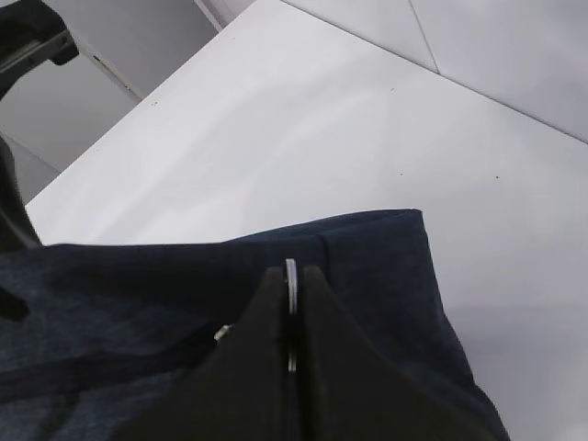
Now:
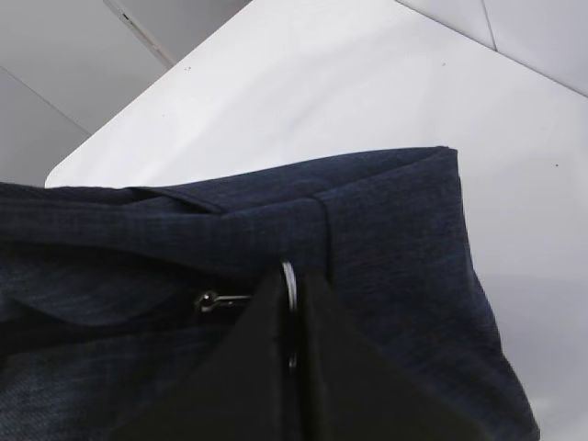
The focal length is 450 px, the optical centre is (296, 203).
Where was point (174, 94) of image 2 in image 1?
[142, 129]
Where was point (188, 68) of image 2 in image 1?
[156, 103]
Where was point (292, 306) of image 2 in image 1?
on the gripper
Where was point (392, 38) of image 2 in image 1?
[347, 67]
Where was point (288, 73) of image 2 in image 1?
[252, 103]
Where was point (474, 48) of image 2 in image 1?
[421, 73]
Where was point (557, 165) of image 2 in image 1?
[498, 178]
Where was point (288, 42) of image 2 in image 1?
[250, 75]
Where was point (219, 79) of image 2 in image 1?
[185, 113]
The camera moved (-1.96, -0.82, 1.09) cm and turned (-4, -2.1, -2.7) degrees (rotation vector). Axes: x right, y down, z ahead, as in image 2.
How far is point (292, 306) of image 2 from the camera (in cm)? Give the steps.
In image 1: it moves with the camera, so can't triangulate
Estimated depth ≈ 10.6 cm
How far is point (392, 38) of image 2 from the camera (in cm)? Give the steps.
In image 1: (347, 67)
Lens distortion: small
Without the rotation = (347, 67) rotated by (4, 2.1, 2.7) degrees = (373, 34)
Parallax in x = 373 - 392 = -19 px
Pixels from centre = 373 - 296 = 77 px
Depth = (focal length × move right - pixels from centre × move ahead) / parallax = (450 × (-1.96) - 77 × 1.09) / (-19) = (-882 - 83.93) / (-19) = -965.93 / (-19) = 50.8 cm
